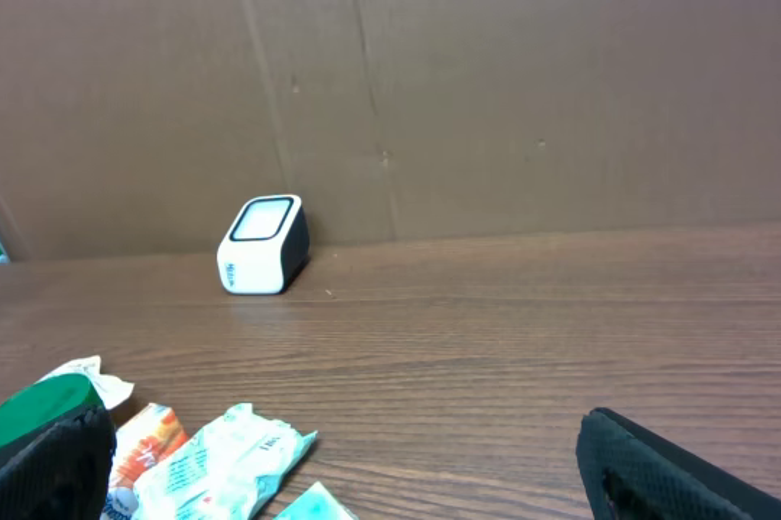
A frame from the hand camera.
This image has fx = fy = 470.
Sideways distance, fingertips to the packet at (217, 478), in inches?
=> left 3.6 inches
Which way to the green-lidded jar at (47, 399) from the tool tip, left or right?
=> left
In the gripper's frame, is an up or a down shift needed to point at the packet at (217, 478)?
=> down
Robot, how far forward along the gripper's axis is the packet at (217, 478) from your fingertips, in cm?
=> about 14.3 centimeters
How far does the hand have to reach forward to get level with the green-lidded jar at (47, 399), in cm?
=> about 17.0 centimeters
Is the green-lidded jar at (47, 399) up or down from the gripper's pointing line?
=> down
